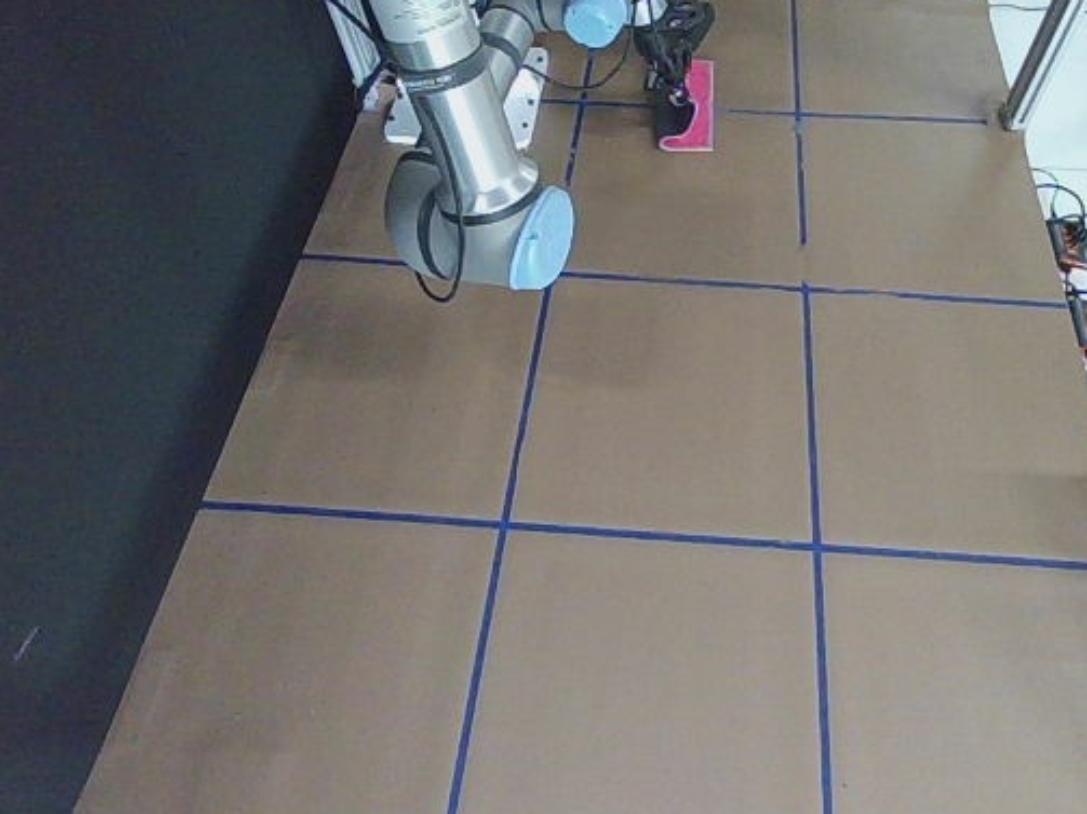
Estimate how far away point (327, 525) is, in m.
1.024
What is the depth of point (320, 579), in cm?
98.4
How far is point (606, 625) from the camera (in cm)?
95.5
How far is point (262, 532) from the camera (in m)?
1.018
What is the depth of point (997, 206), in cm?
134.1
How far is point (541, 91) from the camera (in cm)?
147.0
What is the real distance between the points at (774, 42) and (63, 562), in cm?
139.8
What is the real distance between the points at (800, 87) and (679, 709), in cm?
108.6
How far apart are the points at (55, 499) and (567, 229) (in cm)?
65.1
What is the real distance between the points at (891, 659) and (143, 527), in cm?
98.0
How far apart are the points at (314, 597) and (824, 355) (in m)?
0.748
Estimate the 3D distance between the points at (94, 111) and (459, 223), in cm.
43.8
